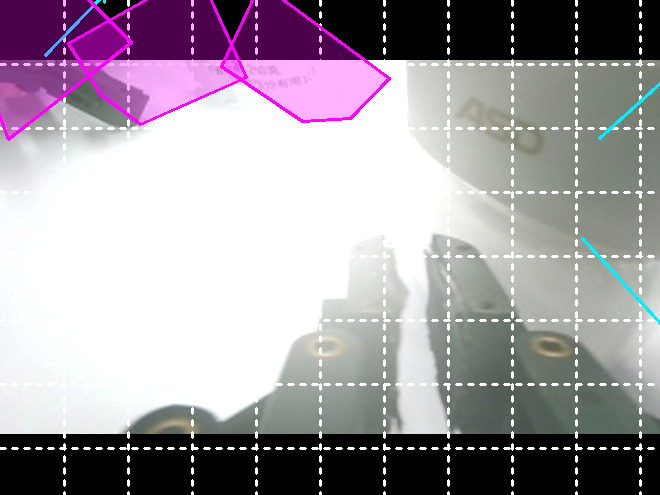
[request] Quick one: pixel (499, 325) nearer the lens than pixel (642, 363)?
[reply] yes
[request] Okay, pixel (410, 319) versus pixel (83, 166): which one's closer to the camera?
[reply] pixel (410, 319)
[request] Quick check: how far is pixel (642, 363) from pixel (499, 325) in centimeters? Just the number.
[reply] 9.1
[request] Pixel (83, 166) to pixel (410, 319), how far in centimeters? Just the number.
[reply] 18.0
